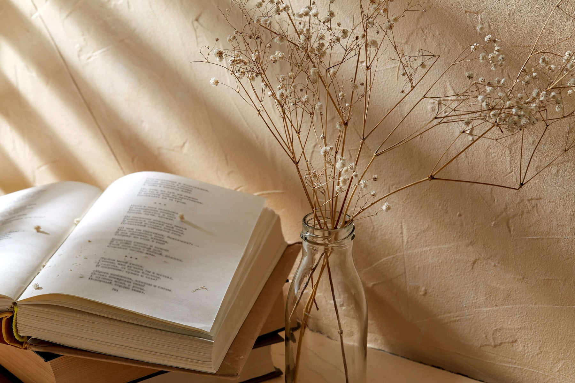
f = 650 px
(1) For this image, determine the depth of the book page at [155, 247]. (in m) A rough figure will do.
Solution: 0.41
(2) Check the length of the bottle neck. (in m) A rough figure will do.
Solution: 0.03
